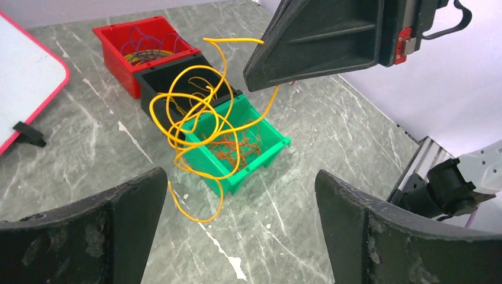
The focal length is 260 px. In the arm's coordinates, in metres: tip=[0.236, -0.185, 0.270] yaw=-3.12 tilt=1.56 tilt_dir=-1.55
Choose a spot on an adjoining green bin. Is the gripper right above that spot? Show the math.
Adjoining green bin: at (204, 163)
Going straight down, the gripper lands at: (185, 268)
Error right in the image ~ -0.001 m
Error up in the image ~ 0.138 m
Image right, in the arm's axes = (cos(yaw), sin(yaw)) = (cos(-3.12), sin(-3.12)) = (-1.000, -0.022)
Image up, in the arm's axes = (-sin(yaw), cos(yaw)) = (0.022, -1.000)
Move = error right * image right + error up * image up = -0.001 * (-1.000, -0.022) + 0.138 * (0.022, -1.000) = (0.004, -0.138) m
New position = tip + move = (0.236, -0.185) + (0.004, -0.138) = (0.240, -0.323) m
Length of the move = sqrt(0.004**2 + (-0.138)**2) = 0.138 m
Lined up (within 0.02 m)? 0.138 >= 0.02, so no
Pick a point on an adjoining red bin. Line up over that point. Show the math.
Adjoining red bin: at (115, 35)
Going straight down, the gripper lands at: (185, 268)
Error right in the image ~ -0.194 m
Error up in the image ~ 0.355 m
Image right, in the arm's axes = (cos(yaw), sin(yaw)) = (cos(-3.12), sin(-3.12)) = (-1.000, -0.022)
Image up, in the arm's axes = (-sin(yaw), cos(yaw)) = (0.022, -1.000)
Move = error right * image right + error up * image up = -0.194 * (-1.000, -0.022) + 0.355 * (0.022, -1.000) = (0.202, -0.351) m
New position = tip + move = (0.236, -0.185) + (0.202, -0.351) = (0.438, -0.536) m
Length of the move = sqrt(0.202**2 + (-0.351)**2) = 0.405 m
Lined up before moving (within 0.02 m)? 0.405 >= 0.02, so no
